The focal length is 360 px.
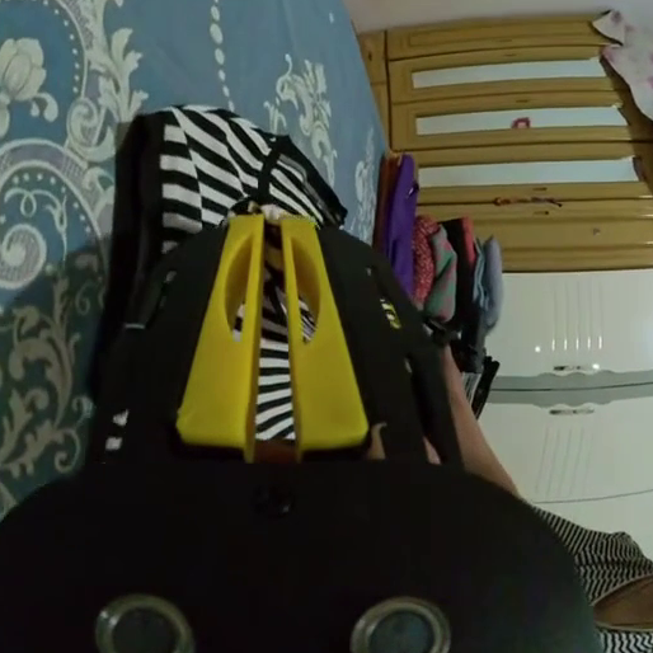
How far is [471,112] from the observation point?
1.89m

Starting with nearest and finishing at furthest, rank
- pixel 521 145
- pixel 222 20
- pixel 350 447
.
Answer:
pixel 350 447
pixel 222 20
pixel 521 145

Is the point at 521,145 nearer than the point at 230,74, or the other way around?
the point at 230,74

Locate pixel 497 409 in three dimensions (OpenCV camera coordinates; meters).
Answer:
(0.829, 0.434, 1.677)

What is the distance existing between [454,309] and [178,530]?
4.803ft

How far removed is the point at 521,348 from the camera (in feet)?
5.45

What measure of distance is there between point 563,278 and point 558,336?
0.28 m

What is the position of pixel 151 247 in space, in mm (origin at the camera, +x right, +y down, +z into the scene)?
(-111, -47, 206)

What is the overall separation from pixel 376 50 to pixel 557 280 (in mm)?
2016

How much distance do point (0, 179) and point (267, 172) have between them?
0.840 feet

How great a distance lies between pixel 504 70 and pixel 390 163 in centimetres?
172.5

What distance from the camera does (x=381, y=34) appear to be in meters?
2.10

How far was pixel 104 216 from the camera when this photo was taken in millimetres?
189

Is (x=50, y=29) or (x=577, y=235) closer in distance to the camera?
(x=50, y=29)

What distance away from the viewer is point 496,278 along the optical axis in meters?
1.40

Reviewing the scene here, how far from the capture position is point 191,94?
9.41 inches

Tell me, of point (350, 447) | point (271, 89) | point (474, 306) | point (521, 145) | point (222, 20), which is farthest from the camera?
point (521, 145)

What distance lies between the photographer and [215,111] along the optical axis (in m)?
0.25

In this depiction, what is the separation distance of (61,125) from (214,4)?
0.22m

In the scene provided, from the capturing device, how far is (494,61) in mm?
1844

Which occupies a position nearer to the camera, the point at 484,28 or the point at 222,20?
the point at 222,20

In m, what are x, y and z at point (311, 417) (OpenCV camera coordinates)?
(-0.003, 0.018, 0.073)

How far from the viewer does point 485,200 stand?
1.84 meters
